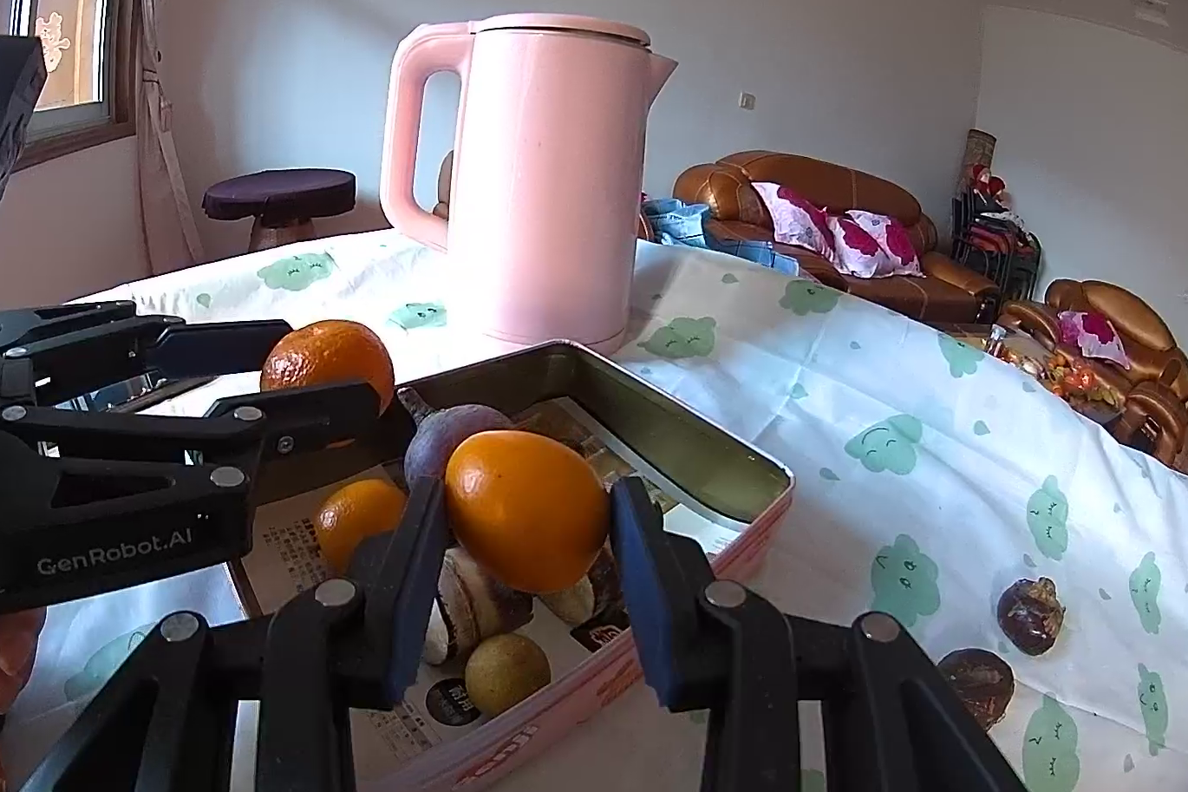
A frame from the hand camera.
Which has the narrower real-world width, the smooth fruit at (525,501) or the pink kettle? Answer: The smooth fruit.
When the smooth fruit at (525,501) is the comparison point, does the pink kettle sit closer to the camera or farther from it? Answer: Farther.
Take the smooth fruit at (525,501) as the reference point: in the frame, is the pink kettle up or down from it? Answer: Up.
